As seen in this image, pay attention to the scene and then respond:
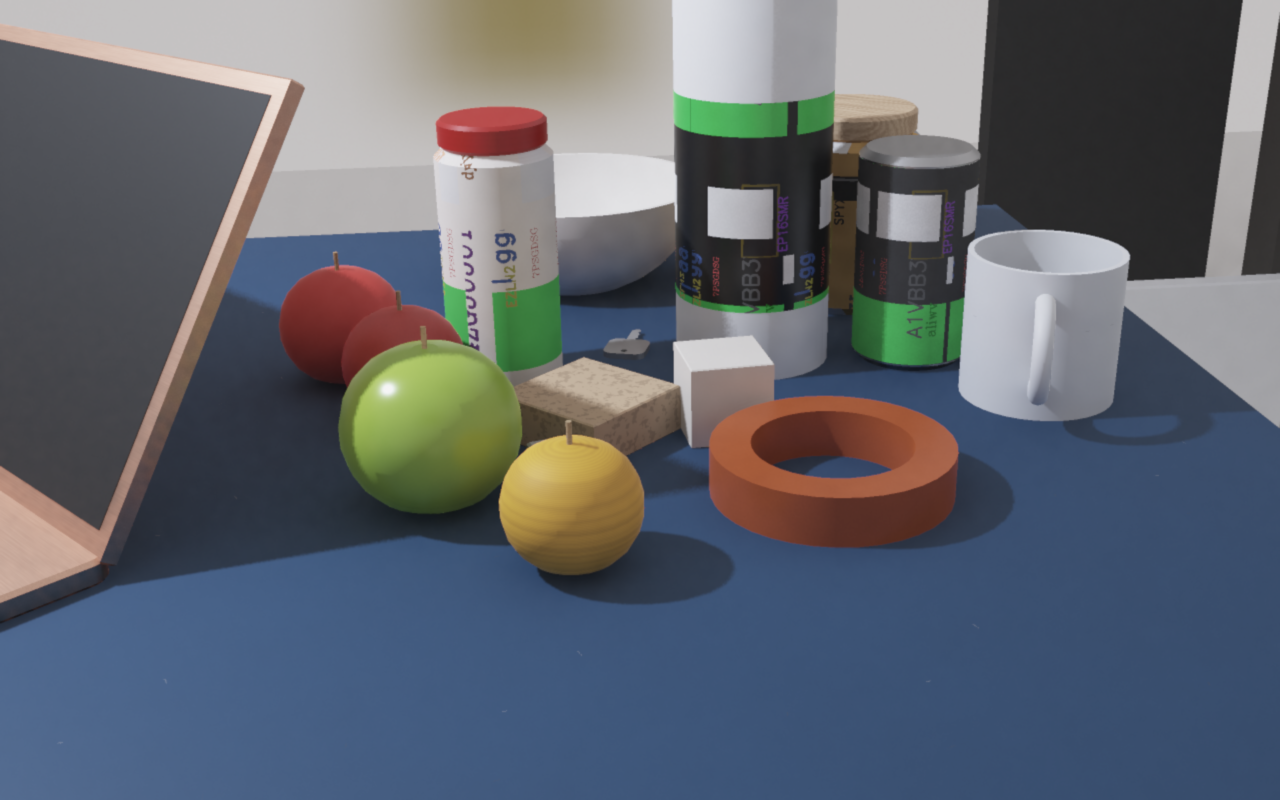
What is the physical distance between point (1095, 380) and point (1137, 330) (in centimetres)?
14.5

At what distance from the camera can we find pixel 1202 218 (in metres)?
3.595

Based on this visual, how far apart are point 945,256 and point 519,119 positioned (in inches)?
9.55

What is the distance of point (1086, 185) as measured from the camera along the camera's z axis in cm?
353.3

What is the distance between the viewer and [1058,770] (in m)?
0.473

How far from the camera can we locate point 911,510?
24.36 inches

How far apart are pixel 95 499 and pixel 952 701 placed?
365mm

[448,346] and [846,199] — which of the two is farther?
[846,199]

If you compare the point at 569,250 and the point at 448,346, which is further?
the point at 569,250

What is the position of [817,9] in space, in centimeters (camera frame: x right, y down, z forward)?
(9.1, -20.1, 73.2)

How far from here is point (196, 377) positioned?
0.821m

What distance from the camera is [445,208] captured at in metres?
0.747

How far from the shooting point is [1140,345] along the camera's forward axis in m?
0.837

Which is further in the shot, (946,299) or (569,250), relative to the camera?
(569,250)

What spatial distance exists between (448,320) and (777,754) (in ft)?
1.211

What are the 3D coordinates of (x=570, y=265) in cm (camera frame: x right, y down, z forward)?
(-4.4, -8.5, 89.7)

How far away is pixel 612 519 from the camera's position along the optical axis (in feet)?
1.883
